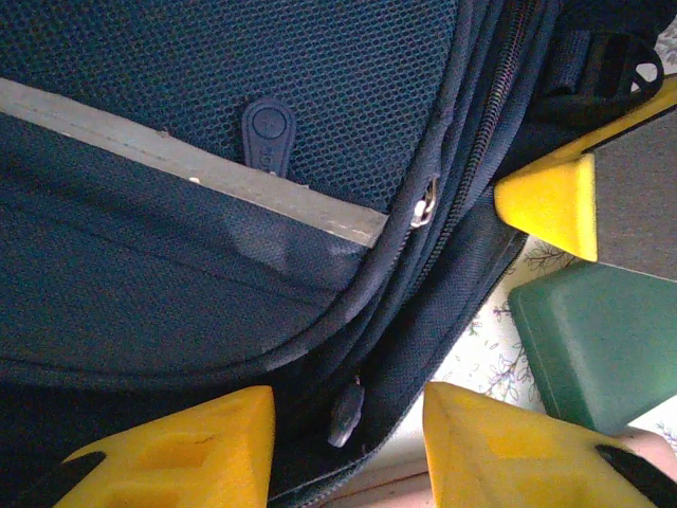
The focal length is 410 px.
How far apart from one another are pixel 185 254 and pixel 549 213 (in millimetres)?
112

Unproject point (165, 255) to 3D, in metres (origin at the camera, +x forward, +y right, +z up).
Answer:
(0.094, -0.040, 0.000)

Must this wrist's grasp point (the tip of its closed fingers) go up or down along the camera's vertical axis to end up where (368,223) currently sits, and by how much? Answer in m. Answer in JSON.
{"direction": "up", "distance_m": 0.042}

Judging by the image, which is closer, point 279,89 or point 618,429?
point 279,89

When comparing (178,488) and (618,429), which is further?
(618,429)

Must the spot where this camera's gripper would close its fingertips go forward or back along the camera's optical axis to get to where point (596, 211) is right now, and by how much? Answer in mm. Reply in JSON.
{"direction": "forward", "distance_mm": 31}

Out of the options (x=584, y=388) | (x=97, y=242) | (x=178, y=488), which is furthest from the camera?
(x=584, y=388)

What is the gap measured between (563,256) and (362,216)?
156mm

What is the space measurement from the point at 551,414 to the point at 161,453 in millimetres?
178

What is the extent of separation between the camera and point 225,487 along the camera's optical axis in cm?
6.1

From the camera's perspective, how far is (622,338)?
0.18 meters

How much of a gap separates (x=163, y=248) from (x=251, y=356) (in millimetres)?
33

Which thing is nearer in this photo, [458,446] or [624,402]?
[458,446]

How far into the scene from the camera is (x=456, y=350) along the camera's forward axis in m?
0.19

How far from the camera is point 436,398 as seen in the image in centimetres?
8.2

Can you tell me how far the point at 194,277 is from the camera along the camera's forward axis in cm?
9.6

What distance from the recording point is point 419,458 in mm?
167

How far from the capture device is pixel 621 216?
0.12 metres

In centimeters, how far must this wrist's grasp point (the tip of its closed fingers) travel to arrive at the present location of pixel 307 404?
1.8

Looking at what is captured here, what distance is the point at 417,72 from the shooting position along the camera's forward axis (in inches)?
4.02

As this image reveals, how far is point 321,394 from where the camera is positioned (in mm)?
108

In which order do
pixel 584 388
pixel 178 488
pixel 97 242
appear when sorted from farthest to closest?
1. pixel 584 388
2. pixel 97 242
3. pixel 178 488

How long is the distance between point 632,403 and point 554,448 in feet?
0.50

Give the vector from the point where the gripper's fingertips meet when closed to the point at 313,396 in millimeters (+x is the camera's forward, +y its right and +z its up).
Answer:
(14, -9, -3)

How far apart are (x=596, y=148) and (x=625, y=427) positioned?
5.23 inches

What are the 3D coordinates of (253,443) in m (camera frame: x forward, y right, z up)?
(0.075, -0.016, -0.035)

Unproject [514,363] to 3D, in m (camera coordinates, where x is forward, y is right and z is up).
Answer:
(0.193, 0.081, -0.051)
